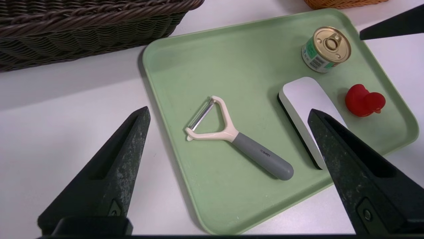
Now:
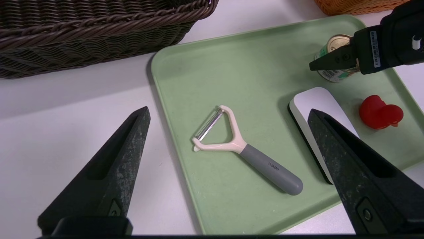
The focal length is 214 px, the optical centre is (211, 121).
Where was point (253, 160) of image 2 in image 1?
[245, 148]
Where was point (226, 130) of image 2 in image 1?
[218, 120]
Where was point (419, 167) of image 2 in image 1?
[400, 151]
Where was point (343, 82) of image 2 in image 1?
[329, 72]
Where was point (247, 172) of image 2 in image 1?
[240, 159]
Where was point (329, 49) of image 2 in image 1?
[315, 41]
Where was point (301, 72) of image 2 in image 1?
[289, 63]
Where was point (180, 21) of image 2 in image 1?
[171, 11]
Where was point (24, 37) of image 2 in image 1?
[14, 25]
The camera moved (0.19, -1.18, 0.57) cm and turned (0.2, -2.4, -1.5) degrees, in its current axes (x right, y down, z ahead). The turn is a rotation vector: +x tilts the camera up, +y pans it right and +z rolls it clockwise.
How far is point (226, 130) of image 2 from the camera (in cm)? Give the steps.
Match in image 1: (218, 120)
Lens distortion: small
Without the rotation = (218, 120) rotated by (-0.2, 2.4, 1.5) degrees = (227, 121)
Disparity in y = 121 - 130 = -9 px, too small to triangulate
Estimated depth ≈ 27.9 cm
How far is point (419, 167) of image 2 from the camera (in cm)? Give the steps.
Match in image 1: (400, 151)
Lens distortion: small
Without the rotation = (400, 151) rotated by (-0.2, 2.4, 1.5) degrees = (416, 158)
Disparity in y = 158 - 167 = -9 px, too small to triangulate
Estimated depth ≈ 31.2 cm
